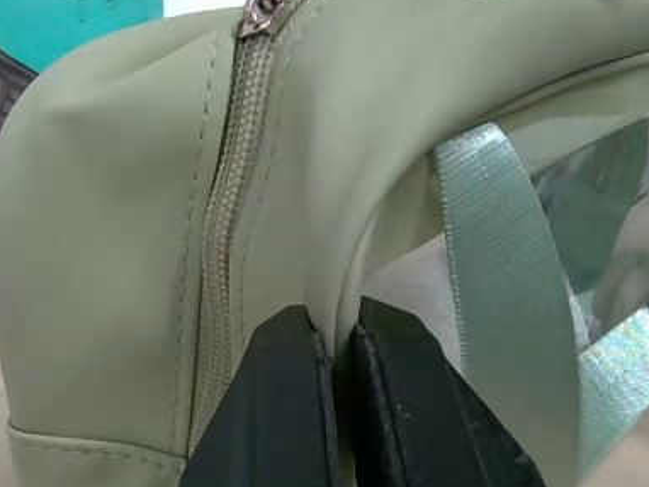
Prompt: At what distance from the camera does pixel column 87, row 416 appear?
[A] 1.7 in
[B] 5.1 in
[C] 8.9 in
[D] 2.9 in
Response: B

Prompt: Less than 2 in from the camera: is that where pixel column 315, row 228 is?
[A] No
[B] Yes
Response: A

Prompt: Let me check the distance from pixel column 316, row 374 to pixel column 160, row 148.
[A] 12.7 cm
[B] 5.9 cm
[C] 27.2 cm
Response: B

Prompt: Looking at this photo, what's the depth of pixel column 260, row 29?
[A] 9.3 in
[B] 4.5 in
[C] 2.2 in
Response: B

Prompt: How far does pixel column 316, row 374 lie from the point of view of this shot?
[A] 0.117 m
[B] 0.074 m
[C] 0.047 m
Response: B

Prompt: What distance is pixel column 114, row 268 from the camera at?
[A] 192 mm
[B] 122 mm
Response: B

